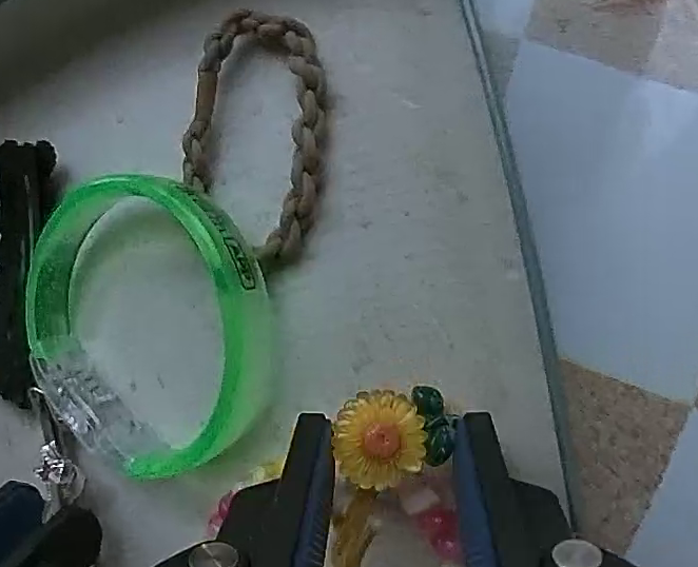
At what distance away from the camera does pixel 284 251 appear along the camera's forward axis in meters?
0.152

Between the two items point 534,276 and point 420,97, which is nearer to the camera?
point 534,276

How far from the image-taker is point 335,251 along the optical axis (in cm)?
15.1

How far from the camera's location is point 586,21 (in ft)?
0.442

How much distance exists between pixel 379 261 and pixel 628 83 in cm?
7.1

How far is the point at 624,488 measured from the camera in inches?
5.17

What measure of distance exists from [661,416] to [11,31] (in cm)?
20.9

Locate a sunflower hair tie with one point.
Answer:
(375,440)

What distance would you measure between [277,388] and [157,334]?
38mm

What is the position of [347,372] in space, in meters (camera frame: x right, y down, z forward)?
(0.000, 0.021, 0.150)

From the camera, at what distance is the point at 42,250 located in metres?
0.162

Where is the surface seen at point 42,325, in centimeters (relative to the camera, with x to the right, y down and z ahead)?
(-8.7, 1.2, 17.0)

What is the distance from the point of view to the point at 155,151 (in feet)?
0.559

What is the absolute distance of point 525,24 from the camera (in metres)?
0.140

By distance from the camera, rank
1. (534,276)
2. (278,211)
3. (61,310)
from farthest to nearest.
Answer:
(61,310) > (278,211) > (534,276)

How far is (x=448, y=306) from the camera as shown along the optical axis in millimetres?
142

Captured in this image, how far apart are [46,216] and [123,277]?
0.036m

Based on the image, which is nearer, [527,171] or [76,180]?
[527,171]
